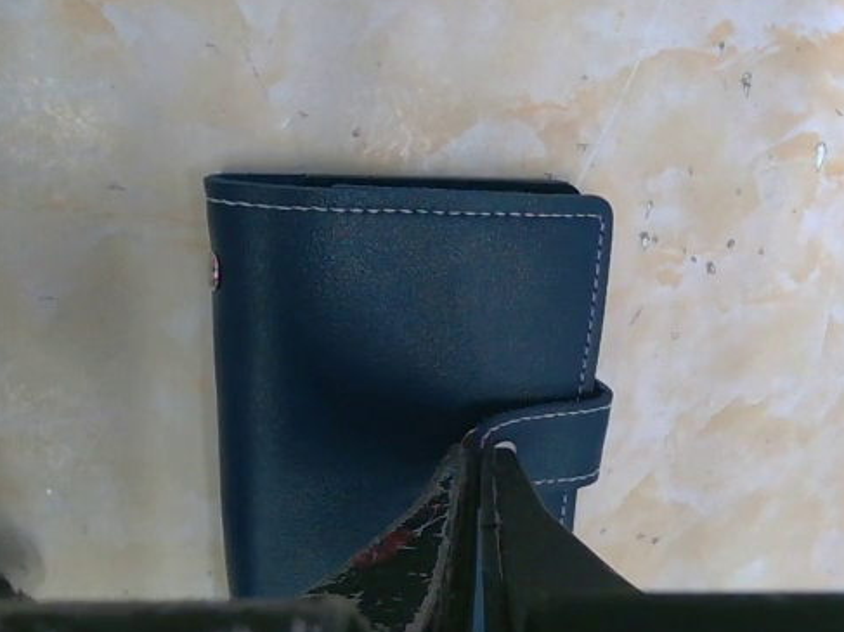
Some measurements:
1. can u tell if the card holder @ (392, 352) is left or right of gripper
left
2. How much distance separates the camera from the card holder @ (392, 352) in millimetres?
144 millimeters
